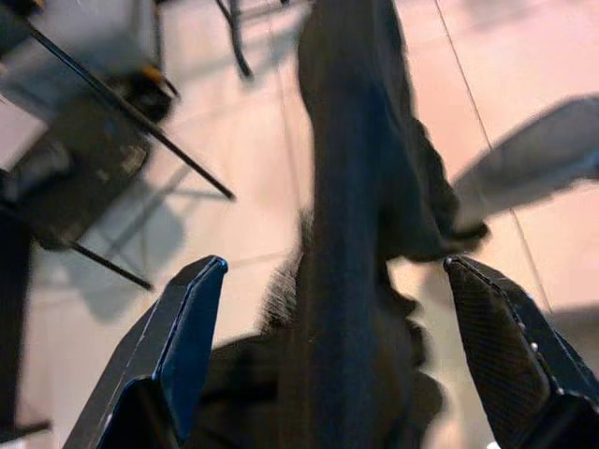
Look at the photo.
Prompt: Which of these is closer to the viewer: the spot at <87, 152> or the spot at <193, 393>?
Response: the spot at <193, 393>

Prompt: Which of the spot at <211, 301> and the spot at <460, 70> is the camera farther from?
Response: the spot at <460, 70>

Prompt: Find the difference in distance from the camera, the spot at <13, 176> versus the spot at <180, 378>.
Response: around 78.8 cm

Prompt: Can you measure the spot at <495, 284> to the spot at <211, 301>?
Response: around 6.8 cm

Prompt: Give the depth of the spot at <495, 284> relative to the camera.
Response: around 8.8 cm

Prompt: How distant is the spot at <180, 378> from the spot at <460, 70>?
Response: around 116.3 cm

